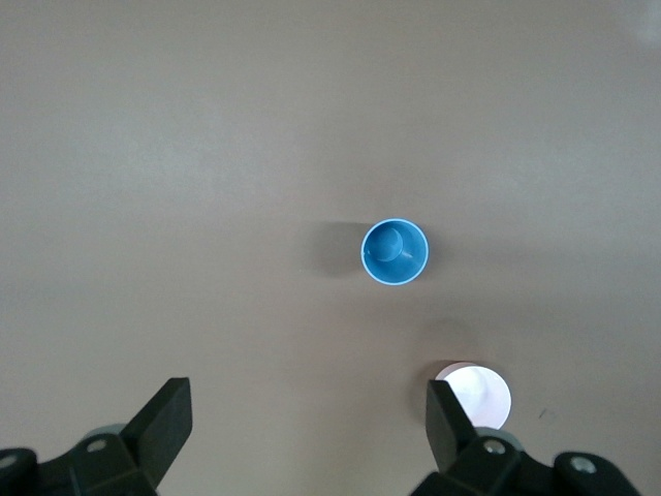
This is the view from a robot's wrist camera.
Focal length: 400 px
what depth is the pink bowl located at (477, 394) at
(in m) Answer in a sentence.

The image puts the pink bowl located at (477, 394) at a depth of 0.627 meters.

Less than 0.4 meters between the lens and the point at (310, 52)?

No

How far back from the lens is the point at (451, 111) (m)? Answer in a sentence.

The z-distance from the camera to the point at (451, 111) is 0.581 meters.

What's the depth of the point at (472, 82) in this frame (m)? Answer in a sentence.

The distance from the camera to the point at (472, 82) comes out to 0.577 meters.

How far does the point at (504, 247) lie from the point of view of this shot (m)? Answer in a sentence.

In camera coordinates, the point at (504, 247) has a depth of 0.607 meters.

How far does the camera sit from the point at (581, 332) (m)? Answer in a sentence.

Relative to the camera, the point at (581, 332) sits at a depth of 0.624 meters.

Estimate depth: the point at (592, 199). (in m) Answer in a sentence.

Looking through the camera, the point at (592, 199) is about 0.600 meters away.

